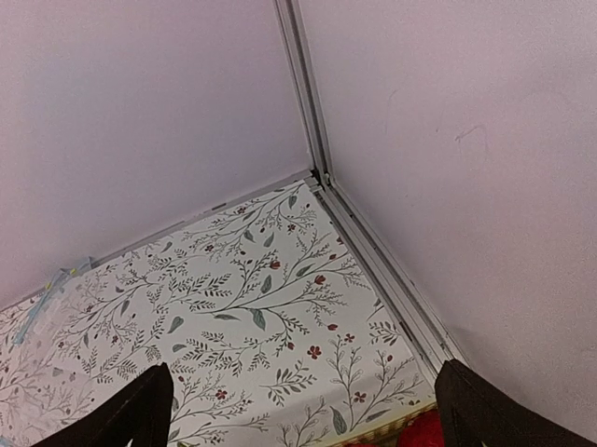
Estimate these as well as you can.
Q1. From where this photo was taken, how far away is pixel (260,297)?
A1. approximately 43.2 centimeters

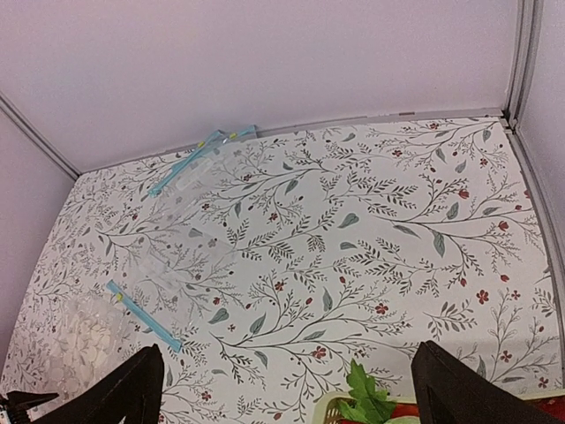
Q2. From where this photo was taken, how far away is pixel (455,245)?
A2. approximately 34.4 centimeters

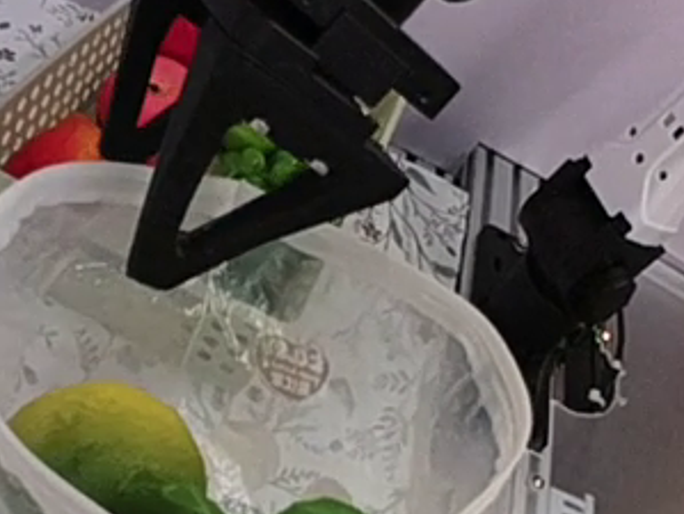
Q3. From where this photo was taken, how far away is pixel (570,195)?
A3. approximately 47.3 centimeters

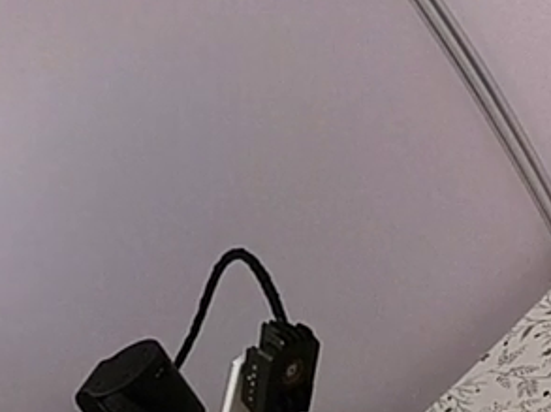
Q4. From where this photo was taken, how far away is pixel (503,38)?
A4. approximately 81.9 centimeters

